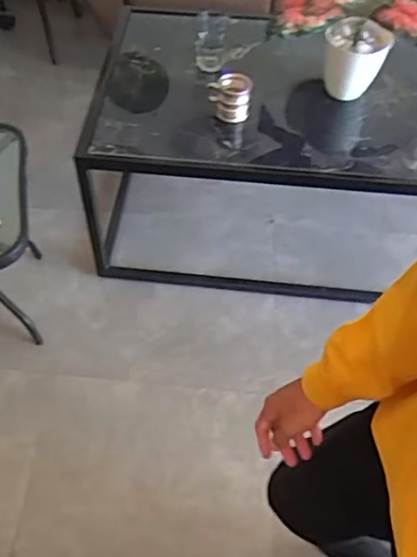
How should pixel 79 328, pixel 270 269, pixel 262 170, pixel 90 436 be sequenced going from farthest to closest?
pixel 270 269, pixel 79 328, pixel 90 436, pixel 262 170

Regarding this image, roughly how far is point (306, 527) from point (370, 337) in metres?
0.38

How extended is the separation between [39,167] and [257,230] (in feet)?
2.52

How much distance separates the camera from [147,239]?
1731 mm

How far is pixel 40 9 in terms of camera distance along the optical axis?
2252 millimetres

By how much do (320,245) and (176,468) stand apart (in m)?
0.83

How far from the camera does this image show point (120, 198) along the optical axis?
176.5cm

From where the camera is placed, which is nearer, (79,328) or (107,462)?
(107,462)

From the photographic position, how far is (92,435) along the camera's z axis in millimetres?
1421

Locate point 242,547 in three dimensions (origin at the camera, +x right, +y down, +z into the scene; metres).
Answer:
(0.073, 0.609, 1.291)

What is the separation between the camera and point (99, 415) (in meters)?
1.45

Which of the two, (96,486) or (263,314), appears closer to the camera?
(96,486)

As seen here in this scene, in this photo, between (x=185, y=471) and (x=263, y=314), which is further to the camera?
(x=263, y=314)

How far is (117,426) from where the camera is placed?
144.1 centimetres

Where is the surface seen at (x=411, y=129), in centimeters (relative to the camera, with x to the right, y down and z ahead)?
(47.0, -34.9, 134.9)

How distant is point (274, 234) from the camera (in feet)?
5.87

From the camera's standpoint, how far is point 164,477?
1371mm

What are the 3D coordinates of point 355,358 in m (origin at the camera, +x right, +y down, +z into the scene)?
(0.145, 0.080, 0.576)

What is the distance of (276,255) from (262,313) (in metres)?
0.25

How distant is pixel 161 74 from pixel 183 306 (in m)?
0.63

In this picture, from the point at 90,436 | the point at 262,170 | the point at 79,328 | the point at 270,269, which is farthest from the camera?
the point at 270,269

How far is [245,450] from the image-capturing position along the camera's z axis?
1395 millimetres

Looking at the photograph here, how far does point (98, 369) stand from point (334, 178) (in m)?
0.79
